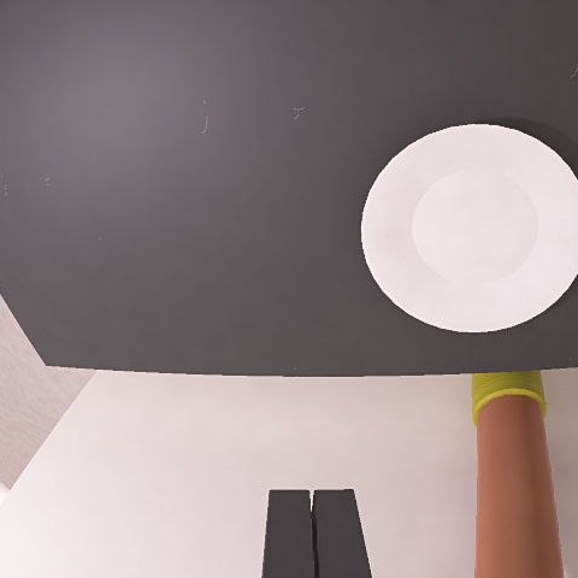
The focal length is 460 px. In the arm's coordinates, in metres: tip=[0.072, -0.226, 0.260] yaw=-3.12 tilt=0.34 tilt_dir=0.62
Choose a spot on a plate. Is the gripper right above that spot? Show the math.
Plate: pixel (476, 228)
Where the gripper would land: (401, 128)
Error right in the image ≈ 0.078 m
Error up in the image ≈ -0.075 m
Image right, in the arm's axes = (cos(yaw), sin(yaw)) = (cos(-3.12), sin(-3.12)) = (-1.000, -0.022)
Image up, in the arm's axes = (-sin(yaw), cos(yaw)) = (0.022, -1.000)
Move = error right · image right + error up · image up = 0.078 · (-1.000, -0.022) + (-0.075) · (0.022, -1.000) = (-0.080, 0.073) m
New position = tip + move = (0.072, -0.226) + (-0.080, 0.073) = (-0.008, -0.153) m
Distance to move = √((-0.080)² + 0.073²) = 0.108 m
Lined up (within 0.02 m)? 0.108 ≥ 0.02, so no
